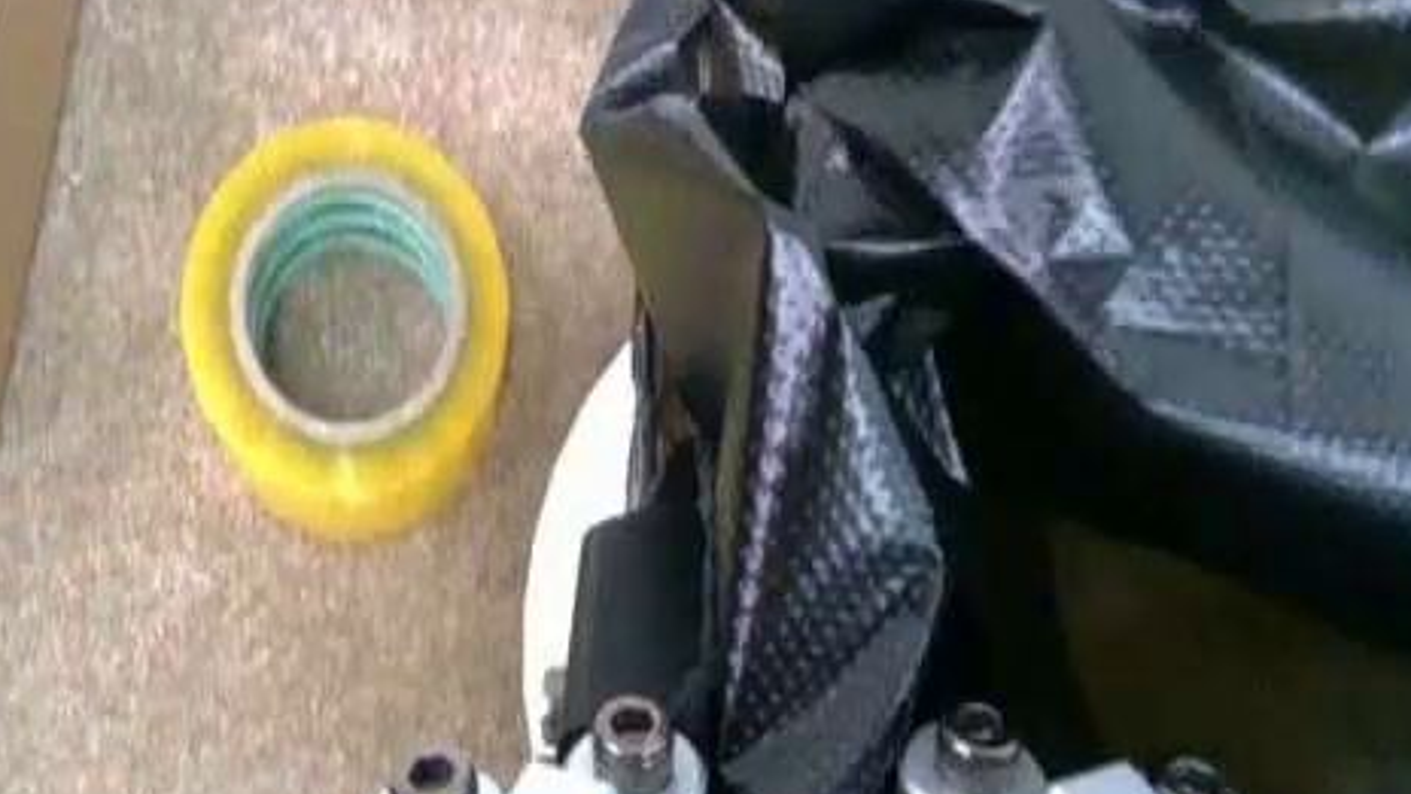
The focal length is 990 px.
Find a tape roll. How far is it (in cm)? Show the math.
Location: (332, 190)
Endpoints: (183, 328), (506, 328)
Size in pixels = 506 - 183 = 323 px
Actual size ≈ 11.8 cm
Depth = focal length * actual size / size in pixels = 990 * 11.8 / 323 = 36.2 cm
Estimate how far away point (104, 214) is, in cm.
40.6
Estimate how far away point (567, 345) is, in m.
0.434
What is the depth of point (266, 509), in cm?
39.4
